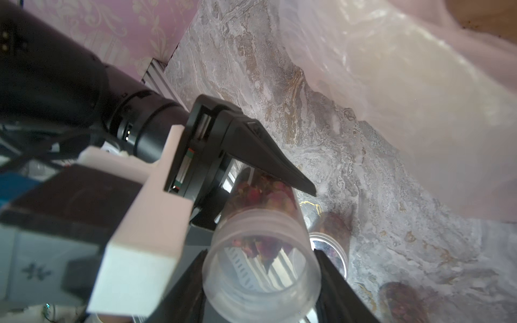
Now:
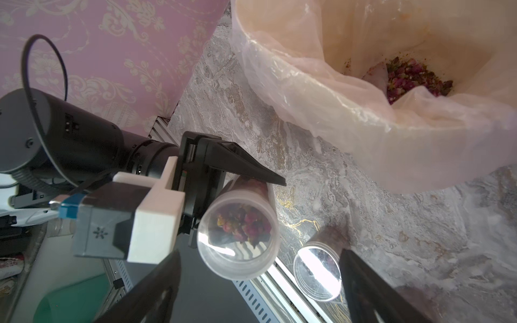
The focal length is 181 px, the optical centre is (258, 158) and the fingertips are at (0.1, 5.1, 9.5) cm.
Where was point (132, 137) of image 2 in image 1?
[122, 79]
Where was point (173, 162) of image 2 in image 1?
[177, 135]
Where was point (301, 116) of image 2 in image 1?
[359, 90]
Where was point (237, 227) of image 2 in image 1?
[250, 243]
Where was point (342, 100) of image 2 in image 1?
[478, 77]
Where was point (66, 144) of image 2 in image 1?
[2, 74]
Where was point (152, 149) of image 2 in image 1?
[149, 106]
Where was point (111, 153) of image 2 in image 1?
[90, 98]
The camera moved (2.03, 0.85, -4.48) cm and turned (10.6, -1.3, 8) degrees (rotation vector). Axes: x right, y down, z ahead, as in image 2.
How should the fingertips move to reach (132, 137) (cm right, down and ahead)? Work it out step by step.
Same point in image 1: (122, 79)
Lens distortion: small
Without the rotation = (122, 79) rotated by (-10.6, 1.3, -8) degrees = (128, 135)
Disparity in x = 128 - 132 = -4 px, too small to triangulate
Depth ≈ 19.4 cm
Right of the camera ≈ -13.6 cm
Down from the camera ≈ -2.1 cm
Offset = (right, down, depth) - fingertips = (-13.6, -2.1, 19.4) - (0.1, 5.1, 9.5) = (-13.7, -7.2, 9.9) cm
Between the fingers? no
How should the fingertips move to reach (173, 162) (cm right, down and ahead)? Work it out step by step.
Same point in image 1: (177, 135)
Lens distortion: small, but non-square pixels can throw off triangulation
Depth ≈ 15.7 cm
Right of the camera = (x - centre x) * depth / focal length = (173 - 258) * 15.7 / 181 = -7.4 cm
Down from the camera = (y - centre y) * depth / focal length = (162 - 158) * 15.7 / 181 = 0.3 cm
Offset = (right, down, depth) - fingertips = (-7.4, 0.3, 15.7) - (0.1, 5.1, 9.5) = (-7.5, -4.8, 6.2) cm
Between the fingers? no
